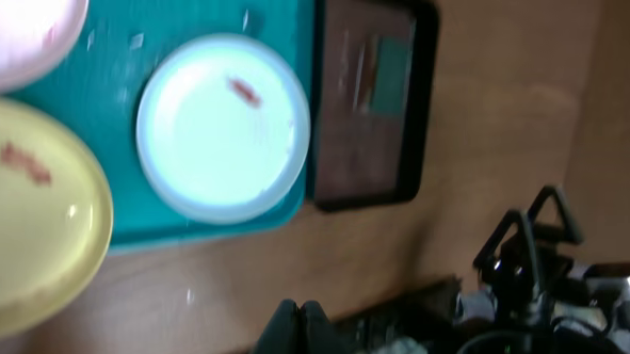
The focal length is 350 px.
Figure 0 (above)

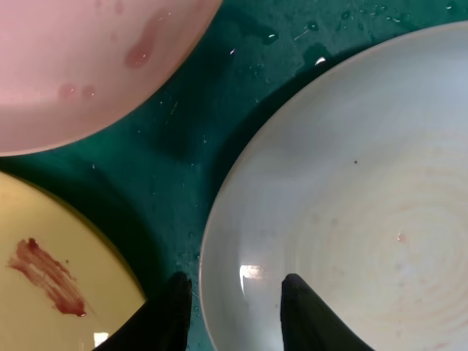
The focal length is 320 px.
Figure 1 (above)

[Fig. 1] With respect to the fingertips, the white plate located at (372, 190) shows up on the right side of the frame.
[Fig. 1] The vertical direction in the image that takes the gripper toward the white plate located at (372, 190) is up.
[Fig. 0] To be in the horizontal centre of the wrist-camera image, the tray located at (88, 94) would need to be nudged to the right.
